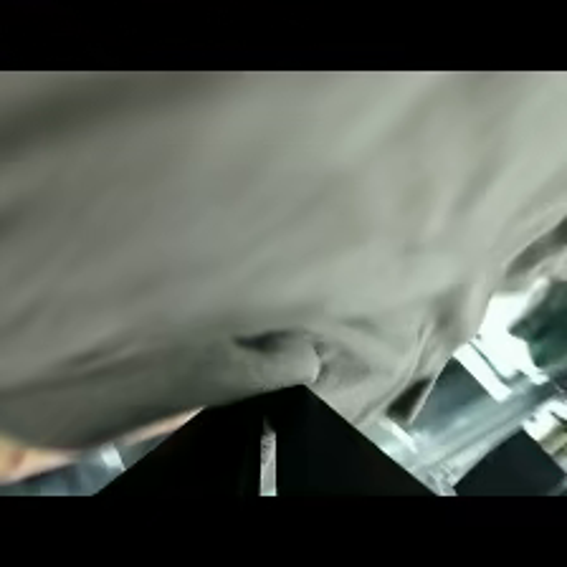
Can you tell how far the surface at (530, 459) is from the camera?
26.2 in from the camera.

